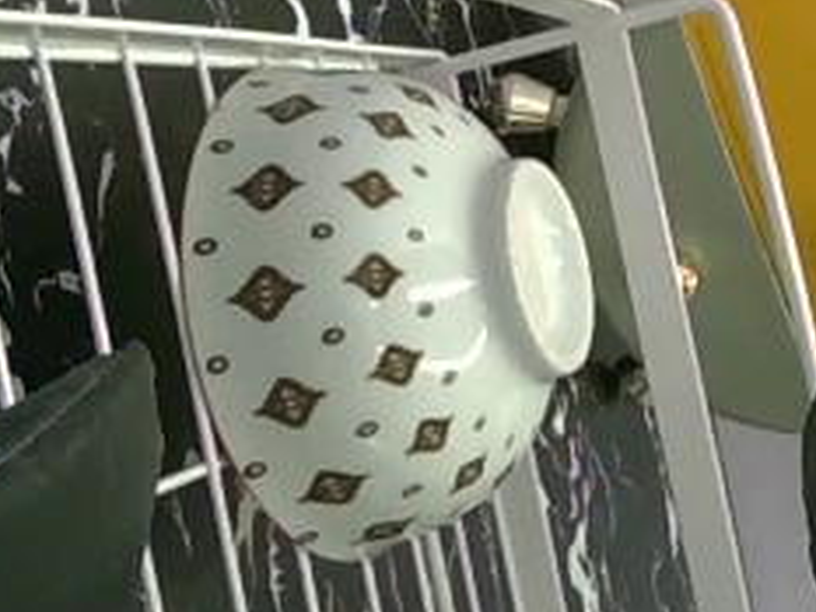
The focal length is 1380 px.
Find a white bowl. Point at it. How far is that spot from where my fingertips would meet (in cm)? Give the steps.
Where the fingertips would meet: pixel (472, 393), depth ≈ 14.9 cm
White bowl: pixel (386, 278), depth ≈ 27.3 cm
Ahead = object depth - fingertip depth = 27.3 - 14.9 = 12.4 cm
Right of the fingertips ≈ -1.8 cm
Down from the fingertips ≈ -0.7 cm
Straight-line distance = √(ahead² + right² + down²) = √(12.4² + (-1.8)² + (-0.7)²) = 12.5 cm
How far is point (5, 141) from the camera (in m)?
0.305
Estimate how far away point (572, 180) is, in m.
0.542
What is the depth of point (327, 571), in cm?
38.6
